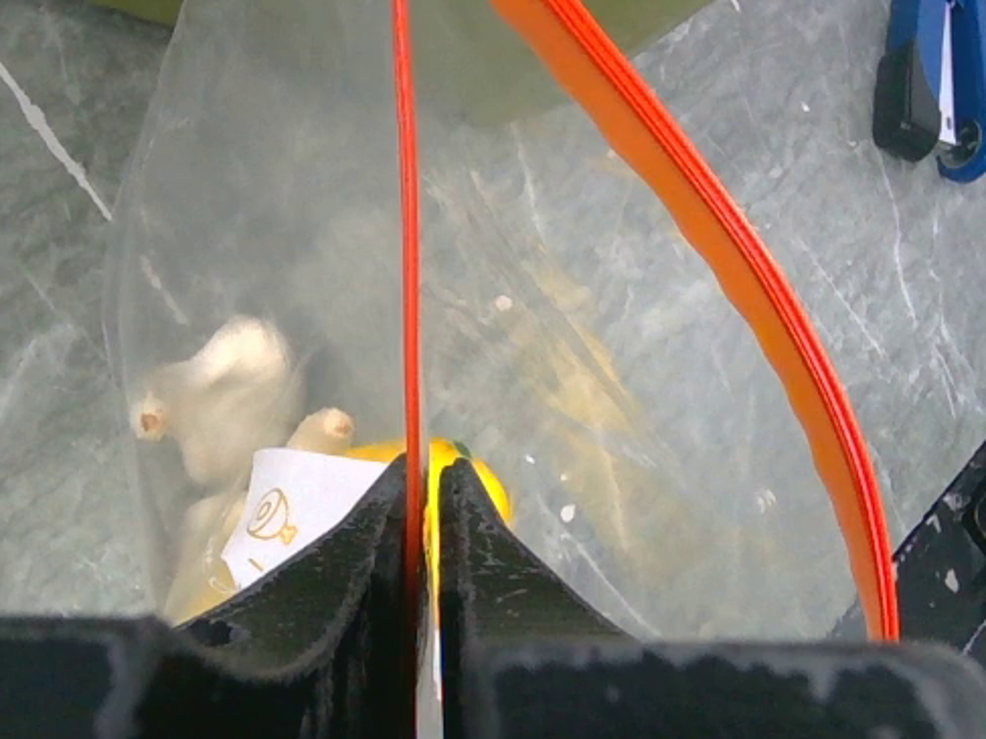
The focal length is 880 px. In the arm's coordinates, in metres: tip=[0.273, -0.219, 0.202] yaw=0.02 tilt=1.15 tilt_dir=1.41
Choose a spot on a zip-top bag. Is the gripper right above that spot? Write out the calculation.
Zip-top bag: pixel (260, 223)
Where the gripper would land: (259, 521)
Offset right in the picture ≈ -0.006 m
Offset up in the picture ≈ 0.116 m
Picture right, in the arm's axes = (cos(yaw), sin(yaw)) = (cos(0.02), sin(0.02)) = (1.000, 0.020)
Picture up, in the arm's axes = (-sin(yaw), cos(yaw)) = (-0.020, 1.000)
Move = offset right * picture right + offset up * picture up = -0.006 * (1.000, 0.020) + 0.116 * (-0.020, 1.000) = (-0.008, 0.116) m
New position = tip + move = (0.273, -0.219) + (-0.008, 0.116) = (0.265, -0.103) m
Distance to move = sqrt((-0.008)^2 + 0.116^2) = 0.116 m
Lined up (within 0.02 m)? 0.116 >= 0.02, so no
